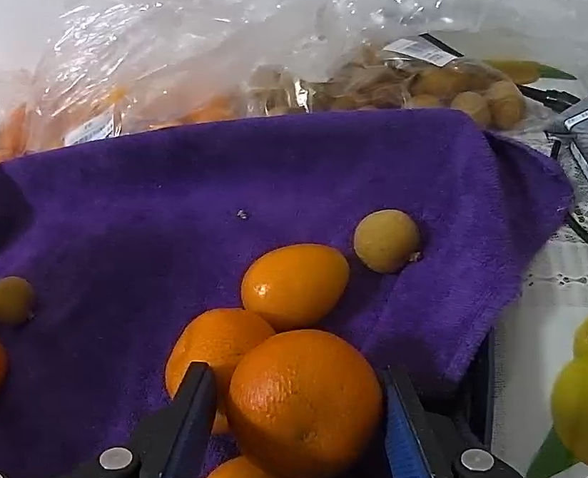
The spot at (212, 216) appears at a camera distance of 23 cm.
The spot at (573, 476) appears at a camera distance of 11 cm.
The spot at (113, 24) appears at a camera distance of 26 cm.
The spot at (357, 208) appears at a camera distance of 20 cm.
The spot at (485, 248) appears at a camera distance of 13 cm.
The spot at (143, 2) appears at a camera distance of 25 cm.
